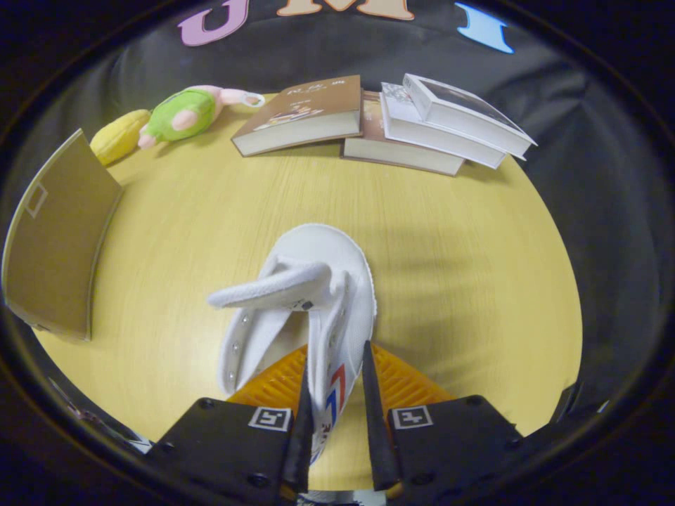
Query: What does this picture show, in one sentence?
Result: A two-fingered gripper is holding a white cap-like item above a light wooden table with books and soft toys around it.
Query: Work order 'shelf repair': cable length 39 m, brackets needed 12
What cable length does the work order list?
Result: 39 m
Query: Checking: how far is pixel x=304, y=423 from my camera right now, in cm? Roughly is fine. Tell me briefly.
Result: Depth: 6 centimetres.
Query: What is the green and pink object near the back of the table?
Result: It looks like a soft plush toy.
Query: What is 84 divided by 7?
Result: 12
Query: Range to the wooden table @ x=450, y=239, in cm? Roughly is fine. Tell me briefly.
Result: It's about 22 centimetres away.
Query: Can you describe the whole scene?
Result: A wide-angle view looks down on a light wooden table, where a black and orange gripper grasps a white cap-like item. Thick books, a green and pink plush toy, a yellow object and a brown upright panel-like object stand around the edges. Behind the table is dark fabric with colorful letters on it.
